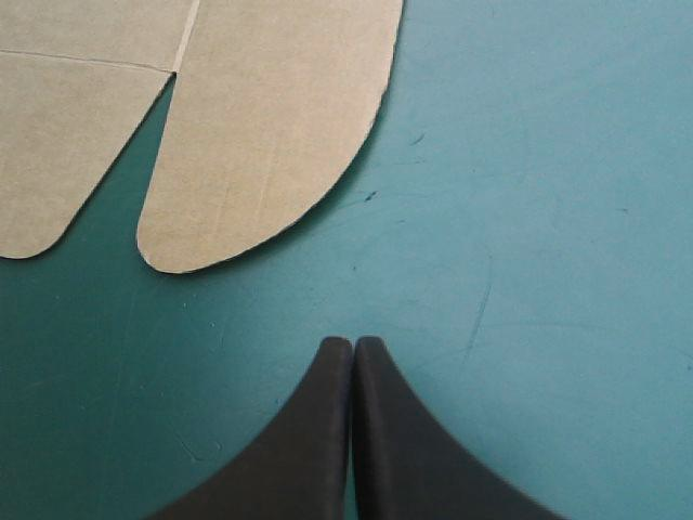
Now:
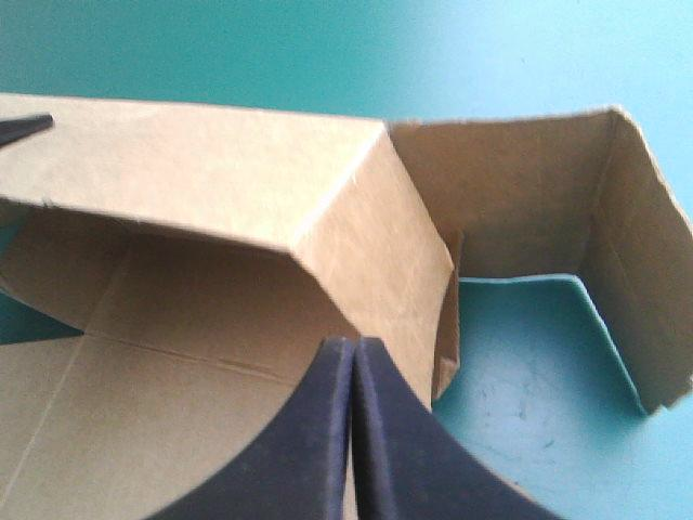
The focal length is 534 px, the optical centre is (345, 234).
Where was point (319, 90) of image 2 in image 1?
out of view
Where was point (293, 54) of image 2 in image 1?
out of view
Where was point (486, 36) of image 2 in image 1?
out of view
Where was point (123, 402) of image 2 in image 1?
out of view
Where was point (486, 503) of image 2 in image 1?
on the gripper
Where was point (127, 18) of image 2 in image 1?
out of view
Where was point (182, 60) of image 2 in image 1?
out of view
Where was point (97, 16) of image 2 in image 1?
out of view
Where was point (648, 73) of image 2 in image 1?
out of view
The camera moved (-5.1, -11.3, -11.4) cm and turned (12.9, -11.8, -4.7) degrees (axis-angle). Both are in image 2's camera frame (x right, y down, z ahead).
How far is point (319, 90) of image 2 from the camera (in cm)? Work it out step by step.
Same point in image 1: out of view, so can't triangulate
Depth by eye ≈ 52.1 cm
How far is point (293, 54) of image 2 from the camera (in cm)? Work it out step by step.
Same point in image 1: out of view, so can't triangulate
Depth by eye ≈ 55.3 cm
